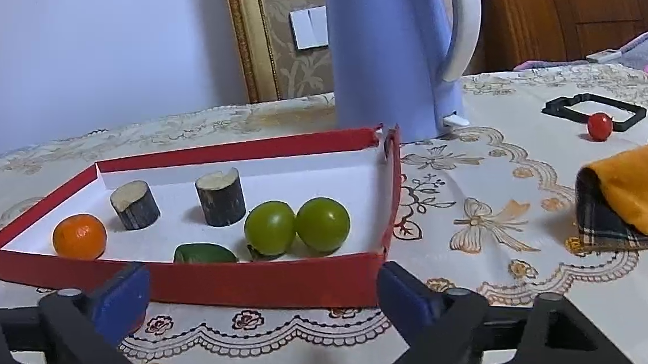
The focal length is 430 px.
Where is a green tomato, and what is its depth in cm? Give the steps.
Position in the image: (324, 224)
Opposite edges: (300, 209), (345, 239)
Size in the image = sqrt((345 - 300)^2 + (239 - 209)^2) = 54 px
Real size ≈ 3.4 cm
Depth = focal length * real size / size in the image = 430 * 3.4 / 54 = 27.1 cm
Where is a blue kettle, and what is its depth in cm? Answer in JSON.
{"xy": [400, 59], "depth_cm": 39.9}
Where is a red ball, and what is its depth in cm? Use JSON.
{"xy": [597, 124], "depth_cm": 31.9}
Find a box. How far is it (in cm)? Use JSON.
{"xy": [353, 168], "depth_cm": 37.4}
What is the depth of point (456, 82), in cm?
41.0
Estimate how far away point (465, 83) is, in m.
0.60
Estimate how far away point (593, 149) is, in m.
0.31
